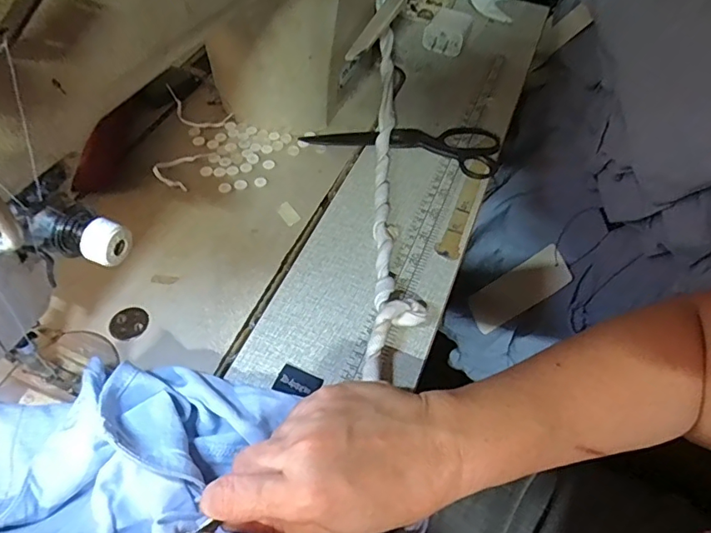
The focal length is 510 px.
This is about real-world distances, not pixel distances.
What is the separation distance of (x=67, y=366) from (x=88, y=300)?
51 mm

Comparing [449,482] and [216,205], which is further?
[216,205]

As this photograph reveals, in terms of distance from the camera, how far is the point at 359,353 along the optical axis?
0.332 m

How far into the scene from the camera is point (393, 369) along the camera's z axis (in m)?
0.327

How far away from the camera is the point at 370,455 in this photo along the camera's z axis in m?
0.242

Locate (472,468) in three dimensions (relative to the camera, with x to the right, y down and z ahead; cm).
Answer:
(5.9, 10.2, 25.8)

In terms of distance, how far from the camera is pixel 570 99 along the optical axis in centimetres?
57.0

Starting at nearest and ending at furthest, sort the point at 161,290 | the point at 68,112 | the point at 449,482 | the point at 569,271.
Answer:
the point at 68,112 → the point at 449,482 → the point at 161,290 → the point at 569,271

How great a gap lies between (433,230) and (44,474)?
0.294 m

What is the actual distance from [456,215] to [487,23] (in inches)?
12.57

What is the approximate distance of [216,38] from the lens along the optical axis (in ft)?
1.351

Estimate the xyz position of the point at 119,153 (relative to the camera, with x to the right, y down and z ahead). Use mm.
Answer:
(-195, -93, 422)

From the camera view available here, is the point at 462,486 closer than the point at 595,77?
Yes

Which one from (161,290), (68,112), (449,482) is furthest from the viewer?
(161,290)

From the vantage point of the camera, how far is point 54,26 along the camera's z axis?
0.190m

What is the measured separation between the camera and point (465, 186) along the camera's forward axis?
429 mm

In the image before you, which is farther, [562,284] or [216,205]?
[562,284]

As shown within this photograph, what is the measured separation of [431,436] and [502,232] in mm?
371

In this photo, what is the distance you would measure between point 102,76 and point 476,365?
50.5 centimetres

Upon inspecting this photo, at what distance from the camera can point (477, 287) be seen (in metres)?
0.601

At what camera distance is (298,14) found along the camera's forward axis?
38.0 centimetres

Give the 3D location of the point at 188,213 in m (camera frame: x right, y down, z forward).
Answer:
(-0.130, -0.041, 0.397)

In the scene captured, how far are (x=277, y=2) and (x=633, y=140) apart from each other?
339 millimetres
